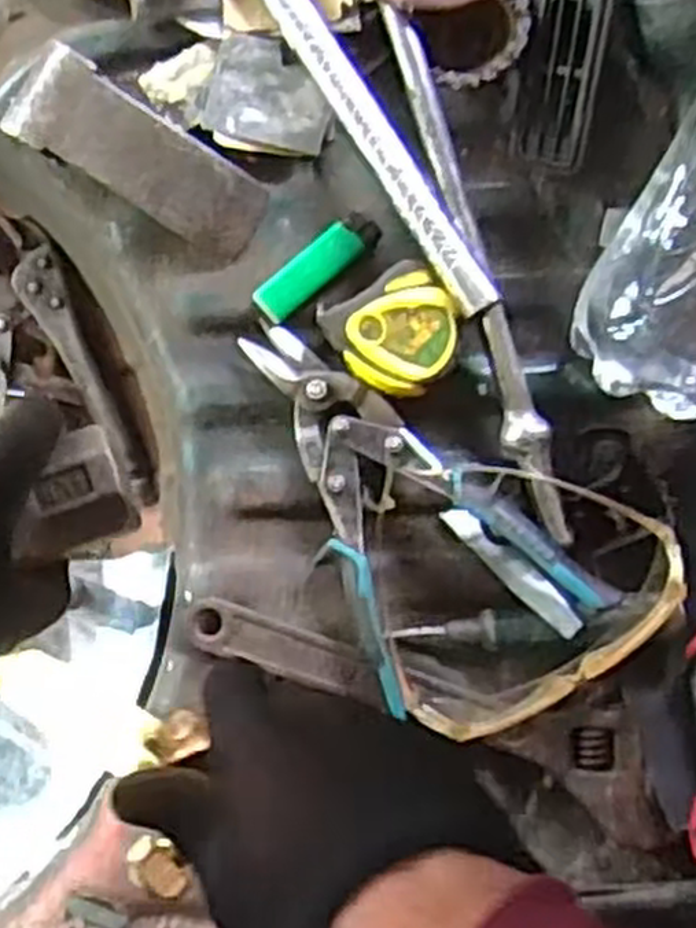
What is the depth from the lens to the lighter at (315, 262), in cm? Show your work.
Opposite edges: (260, 315), (371, 221)
Physical size across the line of sight ≈ 8.4 cm
Apparent size = √((371 - 260)² + (315 - 221)²) = 145 px
Focal length ≈ 1030 px
Depth = focal length × physical size / apparent size = 1030 × 8.4 / 145 = 59.7 cm
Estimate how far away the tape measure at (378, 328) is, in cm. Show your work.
Opposite edges: (345, 366), (453, 301)
Physical size across the line of sight ≈ 7.0 cm
Apparent size = √((453 - 345)² + (366 - 301)²) = 126 px
Depth = focal length × physical size / apparent size = 1030 × 7.0 / 126 = 57.2 cm
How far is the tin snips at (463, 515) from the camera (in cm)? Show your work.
Opposite edges: (241, 336), (407, 713)
Physical size across the line of sight ≈ 22.3 cm
Apparent size = √((407 - 241)² + (713 - 336)²) = 412 px
Depth = focal length × physical size / apparent size = 1030 × 22.3 / 412 = 55.8 cm
